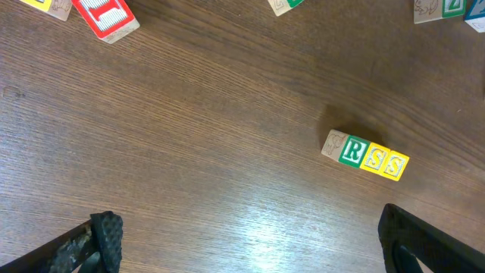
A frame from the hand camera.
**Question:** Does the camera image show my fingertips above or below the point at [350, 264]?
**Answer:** above

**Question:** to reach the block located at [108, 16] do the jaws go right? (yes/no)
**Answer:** no

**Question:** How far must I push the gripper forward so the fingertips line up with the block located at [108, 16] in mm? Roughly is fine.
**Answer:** 120 mm

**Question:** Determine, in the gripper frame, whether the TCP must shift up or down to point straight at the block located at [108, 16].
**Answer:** up

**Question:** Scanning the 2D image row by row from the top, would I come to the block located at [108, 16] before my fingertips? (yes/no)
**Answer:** yes

